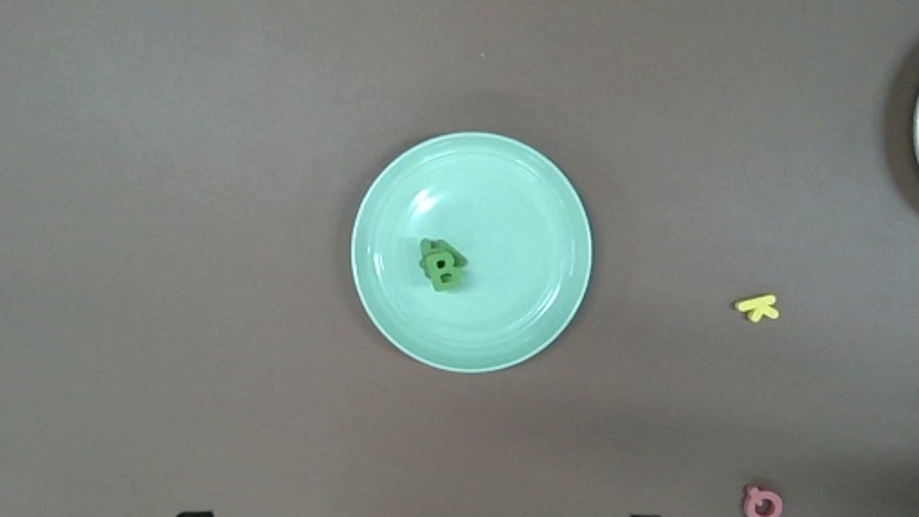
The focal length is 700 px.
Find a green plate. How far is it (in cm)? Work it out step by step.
Pixel: (485, 193)
Edge pixels: (352, 253), (590, 253)
Apparent size = 590 - 352 = 238 px
True size: about 19.8 cm
Depth = focal length * true size / apparent size = 700 * 19.8 / 238 = 58.2 cm
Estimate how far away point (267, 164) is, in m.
0.595
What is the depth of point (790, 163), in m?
0.606
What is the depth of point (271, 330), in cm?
61.1
